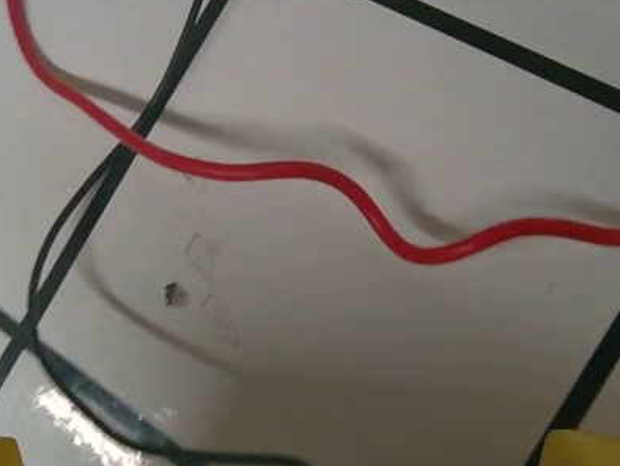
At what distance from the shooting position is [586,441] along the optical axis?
0.281 ft

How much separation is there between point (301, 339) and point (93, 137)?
64 mm

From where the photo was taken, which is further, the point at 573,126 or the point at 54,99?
the point at 54,99

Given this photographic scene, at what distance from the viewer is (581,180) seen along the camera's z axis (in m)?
0.114

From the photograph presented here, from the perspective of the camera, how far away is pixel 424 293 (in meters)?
0.117

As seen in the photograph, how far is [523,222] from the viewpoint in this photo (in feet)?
0.375

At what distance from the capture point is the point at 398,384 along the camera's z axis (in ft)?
0.379

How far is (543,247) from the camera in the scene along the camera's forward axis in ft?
0.374

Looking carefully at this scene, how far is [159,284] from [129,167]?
0.026 m

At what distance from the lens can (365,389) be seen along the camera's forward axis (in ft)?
0.382

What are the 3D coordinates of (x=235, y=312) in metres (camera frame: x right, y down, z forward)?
(-0.015, 0.016, 0.123)

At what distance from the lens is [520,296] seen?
0.373 ft

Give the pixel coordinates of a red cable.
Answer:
(236, 169)

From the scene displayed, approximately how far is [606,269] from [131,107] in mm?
99

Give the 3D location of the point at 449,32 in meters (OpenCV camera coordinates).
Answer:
(0.027, -0.039, 0.122)

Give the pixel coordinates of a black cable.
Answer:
(36,277)

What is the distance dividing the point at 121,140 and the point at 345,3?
0.175 feet
